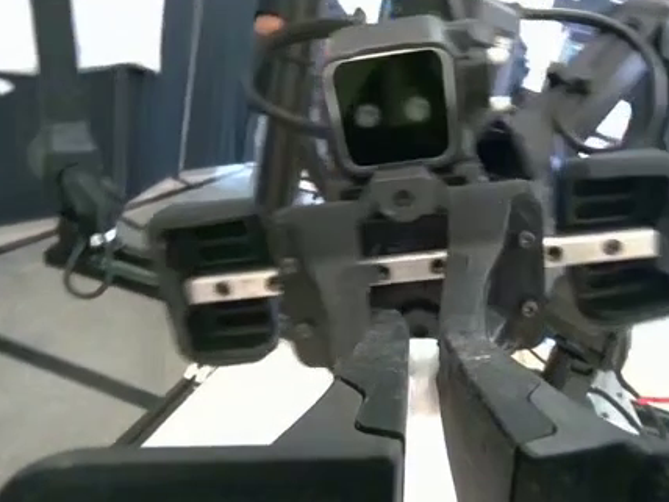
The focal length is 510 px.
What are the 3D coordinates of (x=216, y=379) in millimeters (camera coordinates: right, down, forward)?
(-114, 126, 514)

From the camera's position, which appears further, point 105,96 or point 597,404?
point 105,96

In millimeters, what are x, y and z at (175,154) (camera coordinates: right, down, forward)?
(-992, -614, 3356)

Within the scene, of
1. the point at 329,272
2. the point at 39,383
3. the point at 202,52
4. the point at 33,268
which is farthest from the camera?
the point at 202,52

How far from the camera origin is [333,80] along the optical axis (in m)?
0.176

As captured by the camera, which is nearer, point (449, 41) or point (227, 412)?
point (449, 41)

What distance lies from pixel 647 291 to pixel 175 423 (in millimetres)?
397

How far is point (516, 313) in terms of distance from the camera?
0.164 meters

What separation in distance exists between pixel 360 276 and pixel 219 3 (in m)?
3.425

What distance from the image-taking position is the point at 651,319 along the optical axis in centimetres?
16.8

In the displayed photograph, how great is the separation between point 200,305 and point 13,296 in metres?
2.269

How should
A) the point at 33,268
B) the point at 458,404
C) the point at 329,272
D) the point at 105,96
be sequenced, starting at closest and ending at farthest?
the point at 458,404 < the point at 329,272 < the point at 33,268 < the point at 105,96

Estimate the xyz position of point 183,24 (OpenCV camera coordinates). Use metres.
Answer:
(-0.840, -1.281, 2.984)

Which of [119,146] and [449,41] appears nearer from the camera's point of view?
[449,41]

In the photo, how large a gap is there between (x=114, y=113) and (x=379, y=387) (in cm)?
305.7

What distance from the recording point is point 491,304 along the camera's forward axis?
0.166m

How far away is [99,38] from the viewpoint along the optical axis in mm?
2559

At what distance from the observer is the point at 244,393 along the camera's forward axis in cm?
50.0

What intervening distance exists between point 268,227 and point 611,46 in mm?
292

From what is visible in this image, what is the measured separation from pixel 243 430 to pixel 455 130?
363 mm

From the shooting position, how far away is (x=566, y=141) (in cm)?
32.9

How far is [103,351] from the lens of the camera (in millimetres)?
1895

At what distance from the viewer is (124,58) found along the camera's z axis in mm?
2716
